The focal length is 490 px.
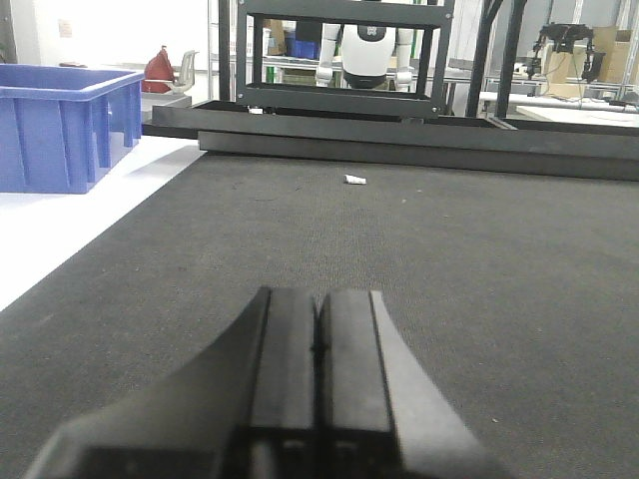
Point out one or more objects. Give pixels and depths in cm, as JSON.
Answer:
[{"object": "blue bin", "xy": [60, 126], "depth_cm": 73.3}, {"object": "scrap", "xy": [354, 179], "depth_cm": 80.5}]

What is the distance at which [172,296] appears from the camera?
43.4 cm

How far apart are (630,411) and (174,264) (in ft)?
1.290

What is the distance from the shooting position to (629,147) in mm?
907

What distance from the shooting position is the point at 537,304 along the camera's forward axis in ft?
1.490

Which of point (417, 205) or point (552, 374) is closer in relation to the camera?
point (552, 374)

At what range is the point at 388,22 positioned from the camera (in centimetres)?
149.3

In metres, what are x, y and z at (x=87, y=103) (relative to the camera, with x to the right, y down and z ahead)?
(-0.329, -0.171, 0.743)

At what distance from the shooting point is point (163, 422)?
0.222 feet

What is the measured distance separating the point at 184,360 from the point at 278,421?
0.977ft

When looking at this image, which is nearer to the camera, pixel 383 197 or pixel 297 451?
pixel 297 451

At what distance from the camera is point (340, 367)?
0.086 m

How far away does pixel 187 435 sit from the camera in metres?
0.064

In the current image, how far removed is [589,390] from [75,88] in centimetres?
103.1

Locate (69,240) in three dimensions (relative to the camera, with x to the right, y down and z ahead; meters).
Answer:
(-0.292, 0.029, 0.609)

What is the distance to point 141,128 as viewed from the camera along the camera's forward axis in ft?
3.716

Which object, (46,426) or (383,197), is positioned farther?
(383,197)
